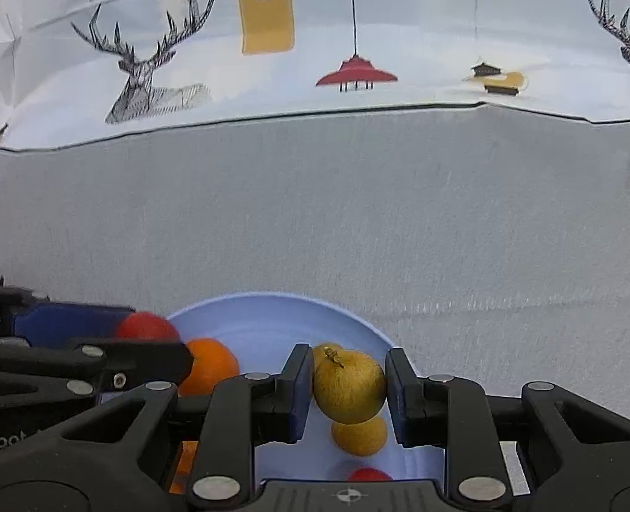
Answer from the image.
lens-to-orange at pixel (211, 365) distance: 23.4 centimeters
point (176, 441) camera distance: 8.6 centimeters
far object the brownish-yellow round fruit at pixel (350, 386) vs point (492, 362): point (492, 362)
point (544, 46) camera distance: 43.0 centimeters
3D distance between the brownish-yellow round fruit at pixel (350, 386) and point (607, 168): 32.1 centimeters
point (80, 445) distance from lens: 6.4 centimeters
